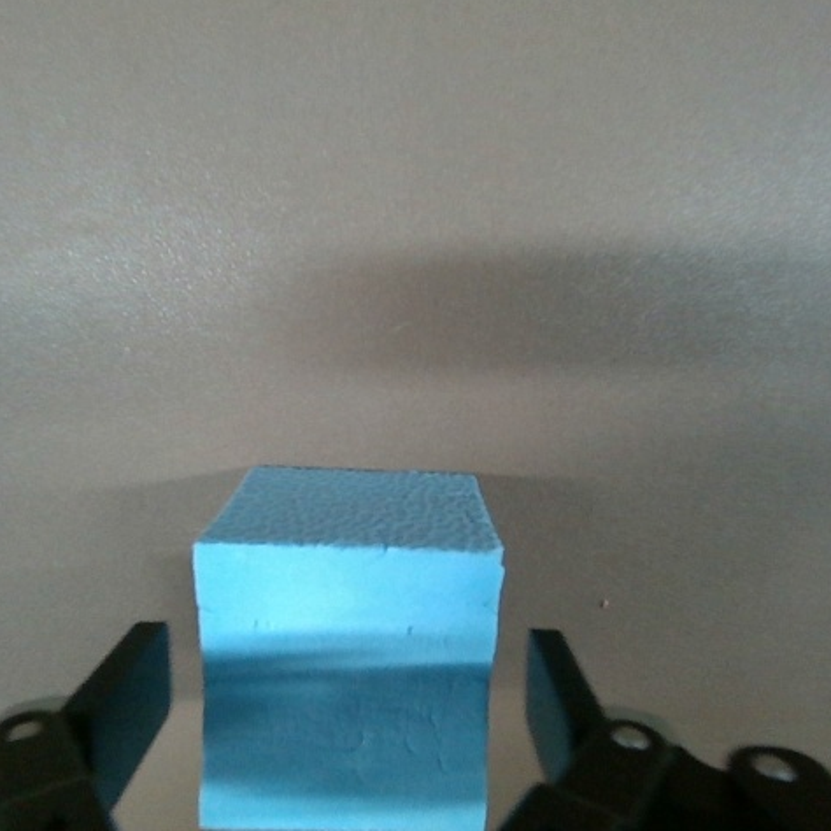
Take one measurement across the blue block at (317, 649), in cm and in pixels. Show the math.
Real size ≈ 5.3 cm
Endpoints: (200, 649), (495, 649)
Size in the image = 495 - 200 = 295 px
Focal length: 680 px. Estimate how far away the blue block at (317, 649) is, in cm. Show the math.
Depth = focal length * real size / size in the image = 680 * 5.3 / 295 = 12.2 cm
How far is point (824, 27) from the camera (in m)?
0.164
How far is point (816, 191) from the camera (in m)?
0.170
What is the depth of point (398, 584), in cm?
12.1
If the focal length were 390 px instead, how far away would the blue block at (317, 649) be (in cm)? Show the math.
Depth = focal length * real size / size in the image = 390 * 5.3 / 295 = 7.0 cm
